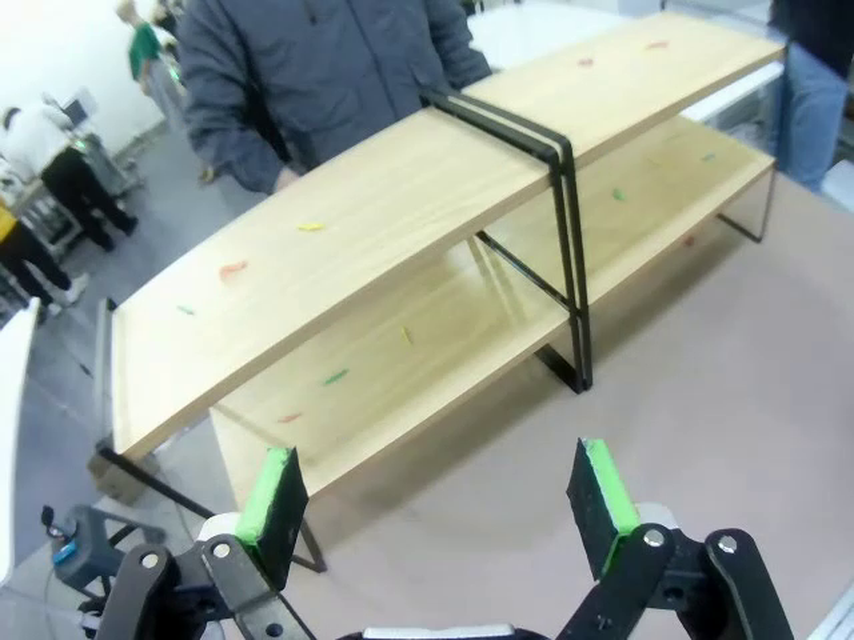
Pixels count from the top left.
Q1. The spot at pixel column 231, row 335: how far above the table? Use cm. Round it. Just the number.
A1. 33

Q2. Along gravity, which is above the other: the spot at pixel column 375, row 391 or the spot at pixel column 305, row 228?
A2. spot at pixel column 305, row 228

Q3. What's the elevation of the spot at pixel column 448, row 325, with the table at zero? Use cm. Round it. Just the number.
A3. 16

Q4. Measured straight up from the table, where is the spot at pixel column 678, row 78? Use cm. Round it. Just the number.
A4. 34

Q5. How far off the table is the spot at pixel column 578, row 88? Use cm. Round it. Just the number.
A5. 34

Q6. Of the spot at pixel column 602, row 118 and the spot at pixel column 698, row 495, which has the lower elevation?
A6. spot at pixel column 698, row 495

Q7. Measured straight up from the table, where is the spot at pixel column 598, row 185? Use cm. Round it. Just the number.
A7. 16

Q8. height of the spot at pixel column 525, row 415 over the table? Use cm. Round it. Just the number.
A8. 0

